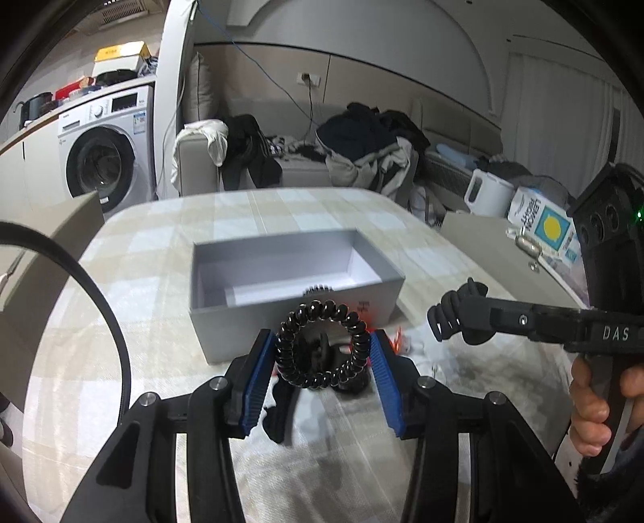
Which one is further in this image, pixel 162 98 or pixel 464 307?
pixel 162 98

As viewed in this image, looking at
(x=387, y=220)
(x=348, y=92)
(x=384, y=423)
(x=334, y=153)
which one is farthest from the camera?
(x=348, y=92)

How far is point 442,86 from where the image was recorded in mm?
1726

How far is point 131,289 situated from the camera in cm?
23.6

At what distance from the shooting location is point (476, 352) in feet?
0.752

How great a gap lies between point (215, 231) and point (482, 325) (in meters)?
0.375

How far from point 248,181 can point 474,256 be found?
37.96 inches

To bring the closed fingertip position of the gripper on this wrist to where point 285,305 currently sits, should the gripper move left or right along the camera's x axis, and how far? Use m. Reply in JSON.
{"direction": "left", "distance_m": 0.026}

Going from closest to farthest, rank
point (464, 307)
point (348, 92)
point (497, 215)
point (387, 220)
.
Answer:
point (464, 307)
point (387, 220)
point (497, 215)
point (348, 92)

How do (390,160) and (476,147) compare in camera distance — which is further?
(476,147)

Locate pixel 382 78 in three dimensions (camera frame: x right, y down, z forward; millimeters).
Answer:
(507, -1647, 1553)

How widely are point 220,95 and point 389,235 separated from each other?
5.156ft

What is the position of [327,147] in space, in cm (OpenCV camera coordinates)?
(2.6, -69.2, 121.9)

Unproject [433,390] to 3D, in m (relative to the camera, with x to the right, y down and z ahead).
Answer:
(0.037, 0.039, 0.070)

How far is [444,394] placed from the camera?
0.222ft

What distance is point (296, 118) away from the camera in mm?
1374

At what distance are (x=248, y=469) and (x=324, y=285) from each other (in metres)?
0.212

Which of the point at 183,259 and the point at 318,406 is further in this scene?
the point at 183,259

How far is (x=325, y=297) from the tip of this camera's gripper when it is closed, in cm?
6.0

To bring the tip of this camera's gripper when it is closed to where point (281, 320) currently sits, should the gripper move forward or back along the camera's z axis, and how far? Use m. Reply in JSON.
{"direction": "forward", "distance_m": 0.054}

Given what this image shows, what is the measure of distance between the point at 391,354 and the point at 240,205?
0.443 meters

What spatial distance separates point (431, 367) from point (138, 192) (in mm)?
1398

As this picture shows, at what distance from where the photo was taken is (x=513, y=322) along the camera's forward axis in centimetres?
10.0

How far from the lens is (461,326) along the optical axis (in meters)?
0.126

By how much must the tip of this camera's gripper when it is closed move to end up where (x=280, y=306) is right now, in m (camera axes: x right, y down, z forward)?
(-0.030, -0.012, 0.045)

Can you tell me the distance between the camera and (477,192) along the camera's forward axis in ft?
2.714

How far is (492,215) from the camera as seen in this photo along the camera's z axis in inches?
31.24
